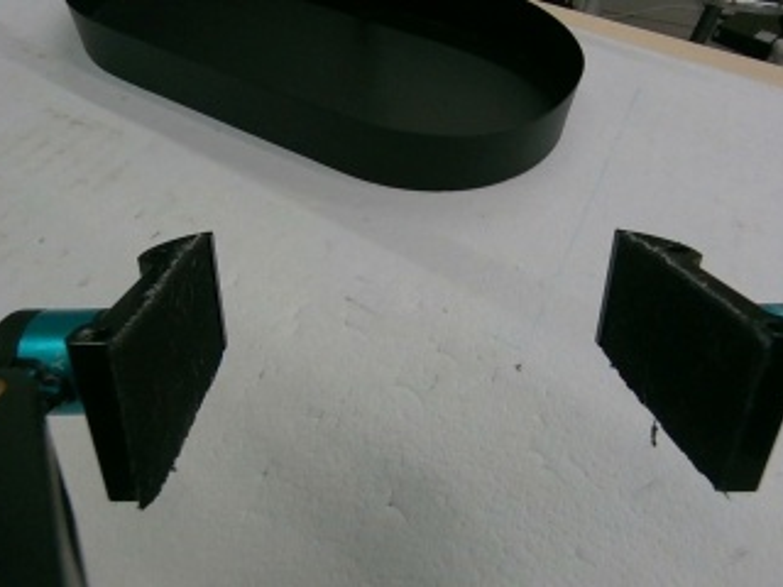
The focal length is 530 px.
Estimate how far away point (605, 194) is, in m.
0.24
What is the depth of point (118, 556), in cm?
14.0
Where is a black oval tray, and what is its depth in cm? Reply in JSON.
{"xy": [414, 91], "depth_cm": 28.6}
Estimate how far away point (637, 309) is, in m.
0.10
